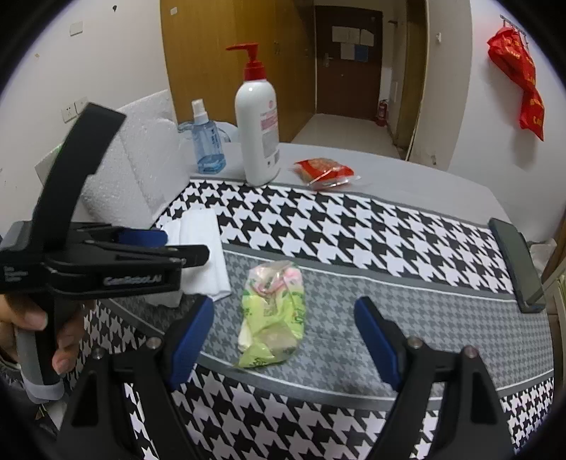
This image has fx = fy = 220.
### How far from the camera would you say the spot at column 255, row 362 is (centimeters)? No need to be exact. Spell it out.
twelve centimetres

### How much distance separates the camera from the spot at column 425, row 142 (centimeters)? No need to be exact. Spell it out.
one hundred twenty-five centimetres

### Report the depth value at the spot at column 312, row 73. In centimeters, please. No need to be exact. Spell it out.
two hundred fifty centimetres

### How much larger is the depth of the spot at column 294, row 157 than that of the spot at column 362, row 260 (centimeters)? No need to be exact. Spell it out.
fifteen centimetres

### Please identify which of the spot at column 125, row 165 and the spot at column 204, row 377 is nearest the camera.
the spot at column 204, row 377

